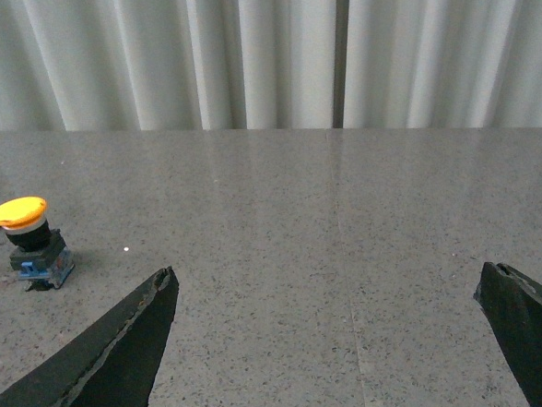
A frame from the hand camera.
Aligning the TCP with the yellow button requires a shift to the left.
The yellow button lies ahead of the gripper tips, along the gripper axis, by 16.4cm.
